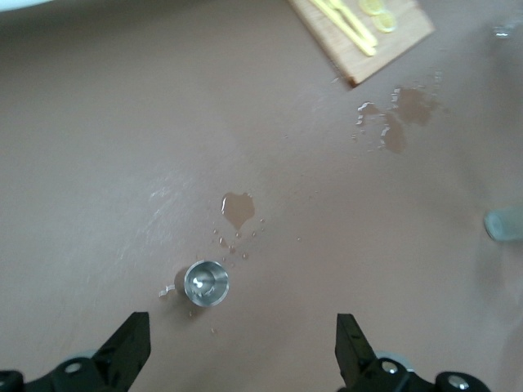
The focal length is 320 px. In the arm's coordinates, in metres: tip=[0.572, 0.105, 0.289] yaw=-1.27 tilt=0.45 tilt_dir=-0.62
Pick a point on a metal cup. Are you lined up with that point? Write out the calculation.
Metal cup: pixel (206, 282)
Going straight down, the gripper lands at: (192, 289)
Error right in the picture ≈ 0.016 m
Error up in the picture ≈ 0.007 m
Picture right, in the arm's axes = (cos(yaw), sin(yaw)) = (cos(-1.27), sin(-1.27)) = (0.296, -0.955)
Picture up, in the arm's axes = (-sin(yaw), cos(yaw)) = (0.955, 0.296)
Move = error right * picture right + error up * picture up = 0.016 * (0.296, -0.955) + 0.007 * (0.955, 0.296) = (0.011, -0.013) m
Goal = tip + move = (0.572, 0.105) + (0.011, -0.013) = (0.583, 0.092) m
Distance to move = sqrt(0.011^2 + (-0.013)^2) = 0.017 m
Lined up (within 0.02 m)? 0.017 < 0.02, so yes
